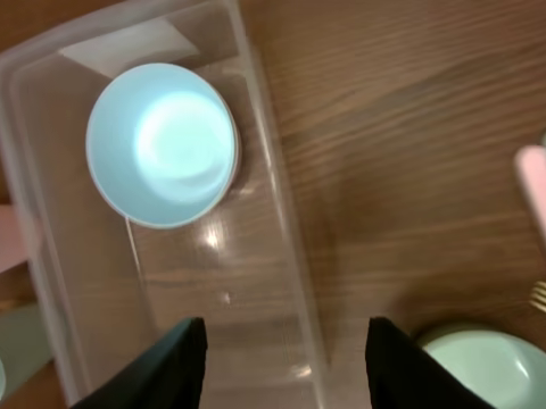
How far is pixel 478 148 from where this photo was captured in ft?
0.889

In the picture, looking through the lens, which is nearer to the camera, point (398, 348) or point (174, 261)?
point (398, 348)

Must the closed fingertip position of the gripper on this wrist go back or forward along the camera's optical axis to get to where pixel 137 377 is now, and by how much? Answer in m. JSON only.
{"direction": "back", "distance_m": 0.032}

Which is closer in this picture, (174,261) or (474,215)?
(474,215)

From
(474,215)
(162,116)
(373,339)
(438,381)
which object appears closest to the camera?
(438,381)

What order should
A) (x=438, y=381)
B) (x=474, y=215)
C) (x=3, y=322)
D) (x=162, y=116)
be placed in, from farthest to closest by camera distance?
(x=3, y=322)
(x=162, y=116)
(x=474, y=215)
(x=438, y=381)

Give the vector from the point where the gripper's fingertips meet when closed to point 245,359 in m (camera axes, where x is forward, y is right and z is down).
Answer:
(0.241, -0.026, 0.107)

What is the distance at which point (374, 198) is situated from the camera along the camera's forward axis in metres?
0.292

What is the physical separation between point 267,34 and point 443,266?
231 millimetres

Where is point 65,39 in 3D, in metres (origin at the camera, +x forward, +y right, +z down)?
(0.231, -0.130, -0.104)

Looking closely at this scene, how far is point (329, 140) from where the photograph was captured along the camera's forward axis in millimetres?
294

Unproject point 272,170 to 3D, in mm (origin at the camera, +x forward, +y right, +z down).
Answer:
(302, 0, -27)

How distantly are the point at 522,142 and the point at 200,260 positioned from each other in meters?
0.273

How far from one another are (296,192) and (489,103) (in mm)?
158

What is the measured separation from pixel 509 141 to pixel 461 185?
45mm

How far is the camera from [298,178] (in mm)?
304

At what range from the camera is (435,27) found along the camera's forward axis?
10.50 inches

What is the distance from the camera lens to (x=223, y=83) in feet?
1.007

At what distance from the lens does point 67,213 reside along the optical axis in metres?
0.285

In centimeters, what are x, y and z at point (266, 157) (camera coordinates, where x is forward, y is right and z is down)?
(29.9, -0.5, -3.8)

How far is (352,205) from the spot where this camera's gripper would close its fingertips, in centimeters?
21.4

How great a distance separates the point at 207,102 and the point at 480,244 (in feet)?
0.777

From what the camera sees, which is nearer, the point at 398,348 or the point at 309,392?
the point at 398,348

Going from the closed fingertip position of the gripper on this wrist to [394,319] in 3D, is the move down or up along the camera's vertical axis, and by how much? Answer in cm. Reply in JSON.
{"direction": "down", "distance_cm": 6.1}

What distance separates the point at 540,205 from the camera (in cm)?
26.2

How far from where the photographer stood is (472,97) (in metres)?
0.267

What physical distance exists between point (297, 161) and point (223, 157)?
6.0cm
